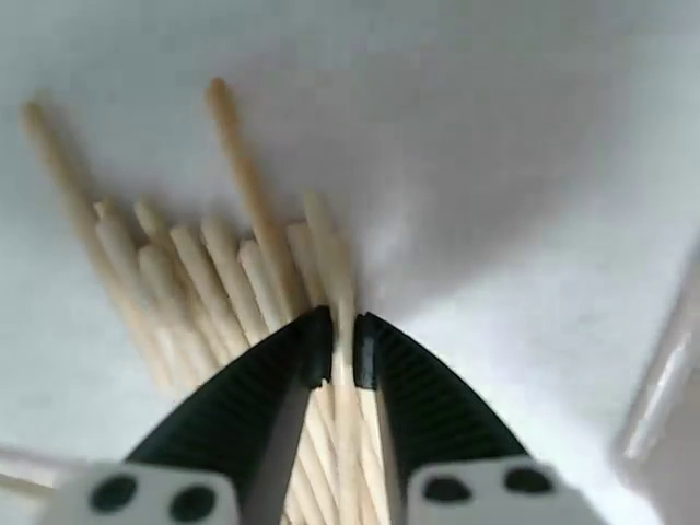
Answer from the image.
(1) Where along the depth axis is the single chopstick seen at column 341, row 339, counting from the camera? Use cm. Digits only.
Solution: 13.6
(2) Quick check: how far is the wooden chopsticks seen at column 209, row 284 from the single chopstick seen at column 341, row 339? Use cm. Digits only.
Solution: 3.8
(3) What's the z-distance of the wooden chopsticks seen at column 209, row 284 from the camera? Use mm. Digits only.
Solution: 129
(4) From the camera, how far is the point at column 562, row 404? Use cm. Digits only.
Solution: 15.4
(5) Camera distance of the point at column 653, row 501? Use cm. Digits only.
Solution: 17.2
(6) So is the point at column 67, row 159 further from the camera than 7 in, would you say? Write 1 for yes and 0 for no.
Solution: 0
